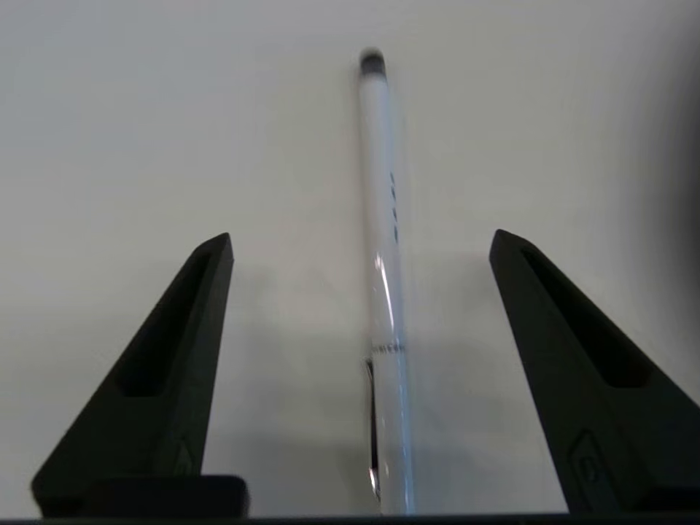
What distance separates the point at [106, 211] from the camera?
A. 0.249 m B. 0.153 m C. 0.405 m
B.
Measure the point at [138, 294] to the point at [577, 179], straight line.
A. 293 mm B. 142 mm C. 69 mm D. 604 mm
B.
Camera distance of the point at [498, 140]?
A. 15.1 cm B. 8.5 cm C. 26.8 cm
A.
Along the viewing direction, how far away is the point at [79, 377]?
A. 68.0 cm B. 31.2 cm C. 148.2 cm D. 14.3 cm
D.
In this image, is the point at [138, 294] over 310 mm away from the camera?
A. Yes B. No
B.
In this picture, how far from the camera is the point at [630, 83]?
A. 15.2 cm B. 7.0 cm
A.
